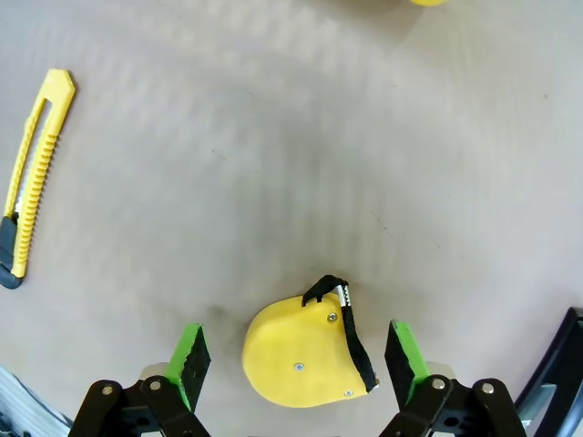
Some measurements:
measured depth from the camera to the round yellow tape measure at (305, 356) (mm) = 144
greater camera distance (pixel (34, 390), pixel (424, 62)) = pixel (34, 390)
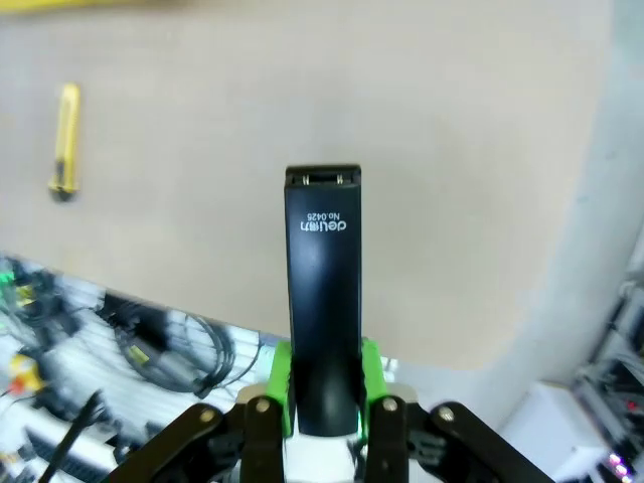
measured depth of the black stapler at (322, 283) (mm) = 120
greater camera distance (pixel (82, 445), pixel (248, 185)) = pixel (82, 445)
